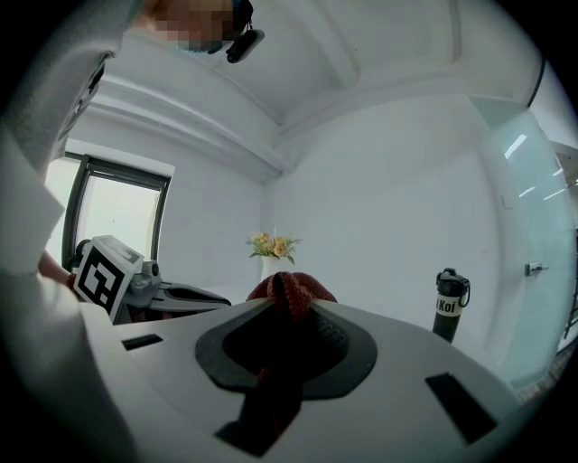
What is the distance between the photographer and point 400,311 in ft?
2.177

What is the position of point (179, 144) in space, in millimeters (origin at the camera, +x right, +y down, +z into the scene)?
(-971, -771, 906)

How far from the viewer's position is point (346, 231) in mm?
999

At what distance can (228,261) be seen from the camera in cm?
130.2

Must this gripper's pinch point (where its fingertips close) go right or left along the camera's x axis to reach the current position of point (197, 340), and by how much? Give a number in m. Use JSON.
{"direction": "left", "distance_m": 0.032}

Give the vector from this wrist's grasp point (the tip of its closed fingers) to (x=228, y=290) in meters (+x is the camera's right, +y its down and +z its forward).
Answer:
(-0.356, 0.317, 0.645)

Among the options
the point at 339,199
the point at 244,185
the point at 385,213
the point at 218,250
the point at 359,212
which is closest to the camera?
the point at 385,213

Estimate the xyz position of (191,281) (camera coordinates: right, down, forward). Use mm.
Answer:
(-853, 456, 1014)

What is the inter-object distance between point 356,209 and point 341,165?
42.2 centimetres

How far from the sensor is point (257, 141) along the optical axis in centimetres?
113.3

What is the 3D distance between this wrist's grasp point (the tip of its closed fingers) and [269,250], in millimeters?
433

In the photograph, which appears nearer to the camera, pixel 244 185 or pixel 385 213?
pixel 385 213

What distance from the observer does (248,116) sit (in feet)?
4.727

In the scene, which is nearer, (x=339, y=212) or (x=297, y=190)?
(x=339, y=212)

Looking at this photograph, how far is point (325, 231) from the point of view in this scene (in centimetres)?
111.4

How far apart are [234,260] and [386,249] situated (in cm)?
136.7

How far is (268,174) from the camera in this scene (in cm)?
155.1

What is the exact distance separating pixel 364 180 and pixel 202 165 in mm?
1453

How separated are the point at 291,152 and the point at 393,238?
141.9 centimetres

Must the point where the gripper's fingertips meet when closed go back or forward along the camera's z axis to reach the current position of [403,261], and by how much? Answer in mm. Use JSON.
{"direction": "forward", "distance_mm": 608}

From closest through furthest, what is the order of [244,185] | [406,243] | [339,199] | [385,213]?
[406,243], [385,213], [339,199], [244,185]

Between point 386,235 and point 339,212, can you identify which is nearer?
point 386,235

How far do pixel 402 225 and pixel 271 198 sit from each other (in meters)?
1.328

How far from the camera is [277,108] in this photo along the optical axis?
5.769 ft

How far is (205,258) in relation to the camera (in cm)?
113.2

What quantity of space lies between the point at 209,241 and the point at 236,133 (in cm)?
99.7

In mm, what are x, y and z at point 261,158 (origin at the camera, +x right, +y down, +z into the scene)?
(-274, -750, 1320)
